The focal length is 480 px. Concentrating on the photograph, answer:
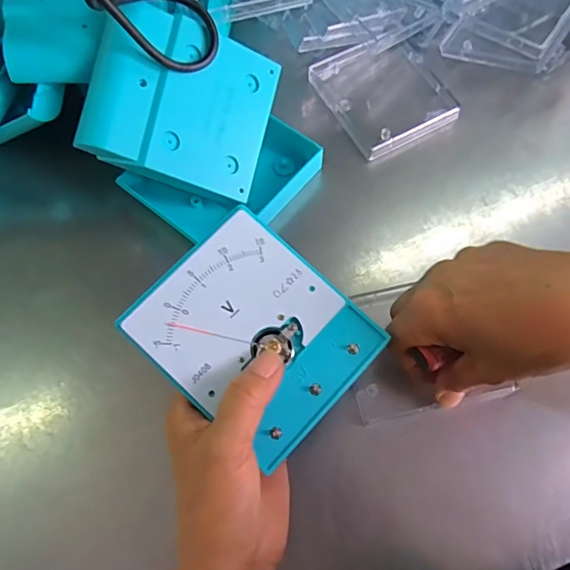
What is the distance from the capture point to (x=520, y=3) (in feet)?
1.315

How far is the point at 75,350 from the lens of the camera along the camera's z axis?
1.028ft

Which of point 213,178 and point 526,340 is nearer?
point 526,340

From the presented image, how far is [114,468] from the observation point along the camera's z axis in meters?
0.290

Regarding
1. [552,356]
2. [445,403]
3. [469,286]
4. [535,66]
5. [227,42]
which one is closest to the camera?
[552,356]

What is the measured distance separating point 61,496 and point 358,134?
12.95 inches

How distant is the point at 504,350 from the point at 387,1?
12.81 inches

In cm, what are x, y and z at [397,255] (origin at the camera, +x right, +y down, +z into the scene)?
(8.0, -2.1, 34.2)

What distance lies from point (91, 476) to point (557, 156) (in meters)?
0.398

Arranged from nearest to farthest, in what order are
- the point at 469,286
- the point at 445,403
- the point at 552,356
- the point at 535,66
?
the point at 552,356, the point at 469,286, the point at 445,403, the point at 535,66

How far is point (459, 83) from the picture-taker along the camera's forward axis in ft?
1.340

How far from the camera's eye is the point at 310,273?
26.4 centimetres

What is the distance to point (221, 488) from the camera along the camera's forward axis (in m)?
0.214

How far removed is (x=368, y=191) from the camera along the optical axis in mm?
364

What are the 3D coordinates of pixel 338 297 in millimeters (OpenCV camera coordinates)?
(29, 7, 261)

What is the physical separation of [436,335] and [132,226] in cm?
25.1

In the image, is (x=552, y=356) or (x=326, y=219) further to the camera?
(x=326, y=219)

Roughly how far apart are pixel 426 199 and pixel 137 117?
0.209 meters

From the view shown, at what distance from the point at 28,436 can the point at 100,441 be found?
4.6 centimetres

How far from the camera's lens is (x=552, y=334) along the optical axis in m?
0.205

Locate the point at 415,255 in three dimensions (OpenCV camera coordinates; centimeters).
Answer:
(9.2, -2.0, 34.0)

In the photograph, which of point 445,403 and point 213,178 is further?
point 213,178

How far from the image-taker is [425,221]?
0.349 meters
